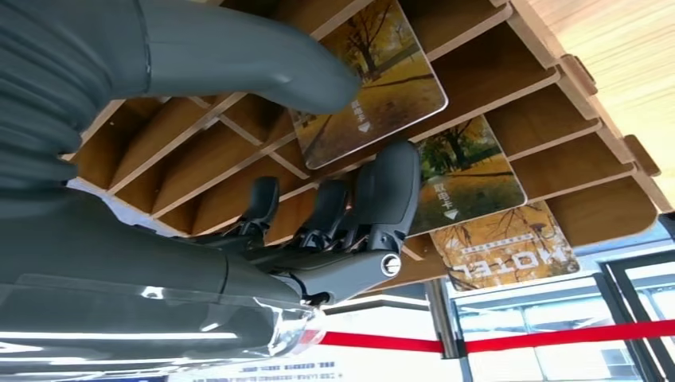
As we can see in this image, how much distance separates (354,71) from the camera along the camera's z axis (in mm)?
122

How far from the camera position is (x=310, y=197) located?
7.27 inches

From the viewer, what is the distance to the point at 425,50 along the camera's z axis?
11.5cm

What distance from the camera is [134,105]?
183 mm
